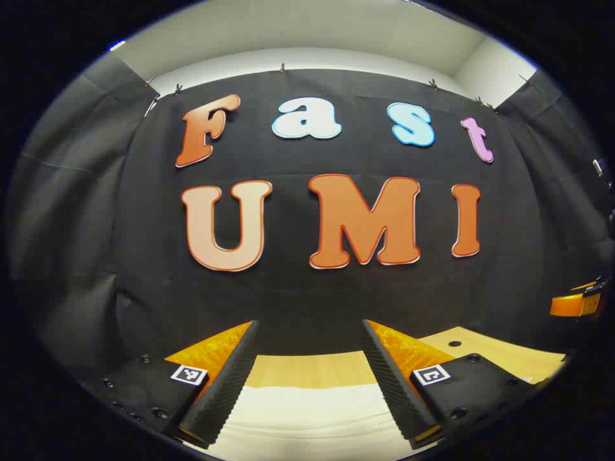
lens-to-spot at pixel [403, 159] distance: 65.0 cm
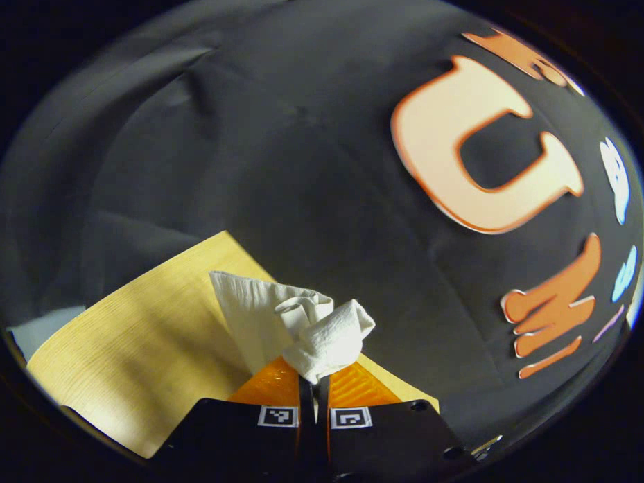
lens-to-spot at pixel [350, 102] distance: 24.7 cm
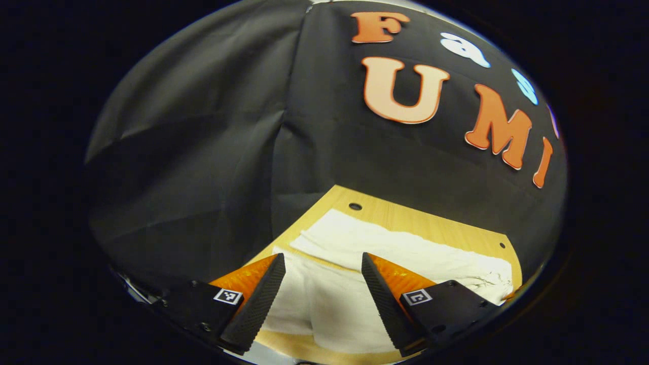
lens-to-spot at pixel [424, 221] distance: 61.5 cm
